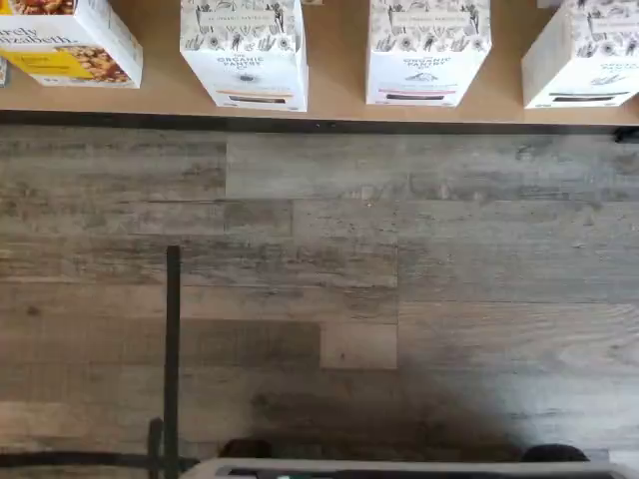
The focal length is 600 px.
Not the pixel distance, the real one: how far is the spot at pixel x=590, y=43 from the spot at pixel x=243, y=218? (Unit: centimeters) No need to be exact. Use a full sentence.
A straight line from the spot at pixel x=590, y=43 to the spot at pixel x=243, y=218 would be 49cm long.
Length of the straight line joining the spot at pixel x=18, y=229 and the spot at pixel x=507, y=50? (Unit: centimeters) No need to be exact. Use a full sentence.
Measured in 3D, the distance from the spot at pixel x=18, y=229 to the spot at pixel x=507, y=50 is 72cm.
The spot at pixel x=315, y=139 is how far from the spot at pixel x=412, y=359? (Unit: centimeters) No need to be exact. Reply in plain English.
Straight-line distance, the spot at pixel x=412, y=359 to the spot at pixel x=315, y=139: 34cm.
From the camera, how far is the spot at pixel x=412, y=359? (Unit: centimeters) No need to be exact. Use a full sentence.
From where the picture was taken, the spot at pixel x=412, y=359 is about 83cm away.
